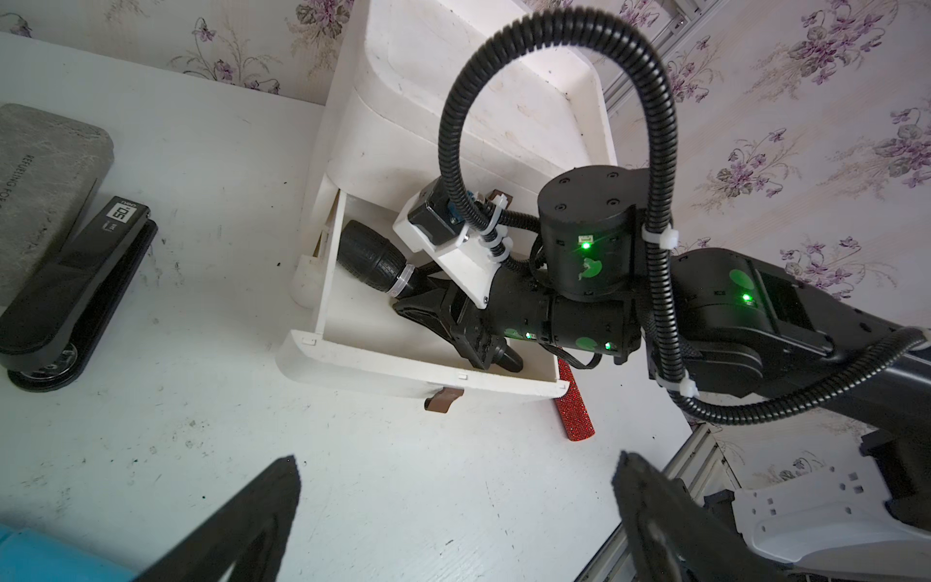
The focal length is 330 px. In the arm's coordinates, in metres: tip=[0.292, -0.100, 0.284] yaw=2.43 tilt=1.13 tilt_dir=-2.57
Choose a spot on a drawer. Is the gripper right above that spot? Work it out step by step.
Drawer: pixel (403, 375)
Spot straight below the gripper: (303, 501)
Error right in the picture ≈ 0.025 m
Error up in the picture ≈ 0.068 m
Picture right, in the arm's axes = (cos(yaw), sin(yaw)) = (cos(2.43), sin(2.43)) = (-0.757, 0.653)
Picture up, in the arm's axes = (-sin(yaw), cos(yaw)) = (-0.653, -0.757)
Move = error right × picture right + error up × picture up = 0.025 × (-0.757, 0.653) + 0.068 × (-0.653, -0.757) = (-0.063, -0.035) m
New position = tip + move = (0.292, -0.100) + (-0.063, -0.035) = (0.229, -0.135) m
Length of the move = √((-0.063)² + (-0.035)²) = 0.072 m
Lined up (within 0.02 m)? 0.072 ≥ 0.02, so no
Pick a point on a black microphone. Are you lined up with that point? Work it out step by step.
Black microphone: pixel (375, 257)
Spot straight below the gripper: (303, 501)
Error right in the picture ≈ -0.002 m
Error up in the picture ≈ 0.170 m
Picture right, in the arm's axes = (cos(yaw), sin(yaw)) = (cos(2.43), sin(2.43)) = (-0.757, 0.653)
Picture up, in the arm's axes = (-sin(yaw), cos(yaw)) = (-0.653, -0.757)
Move = error right × picture right + error up × picture up = -0.002 × (-0.757, 0.653) + 0.170 × (-0.653, -0.757) = (-0.109, -0.130) m
New position = tip + move = (0.292, -0.100) + (-0.109, -0.130) = (0.183, -0.230) m
Length of the move = √((-0.109)² + (-0.130)²) = 0.170 m
Lined up (within 0.02 m)? 0.170 ≥ 0.02, so no
